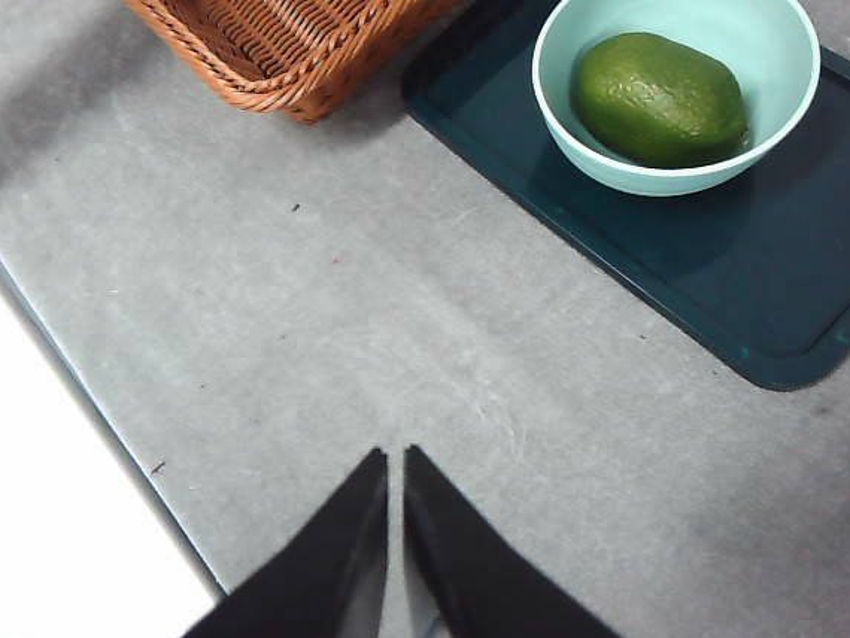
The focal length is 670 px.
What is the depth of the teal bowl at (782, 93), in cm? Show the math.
True span ≈ 12.0 cm
Opposite edges: (551, 132), (802, 7)
Apparent span = √((802 - 551)² + (132 - 7)²) = 280 px
Depth = focal length · true span / apparent span = 670 · 12.0 / 280 = 28.7 cm
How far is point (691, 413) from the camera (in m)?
0.302
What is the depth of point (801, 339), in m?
0.301
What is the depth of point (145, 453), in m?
0.350
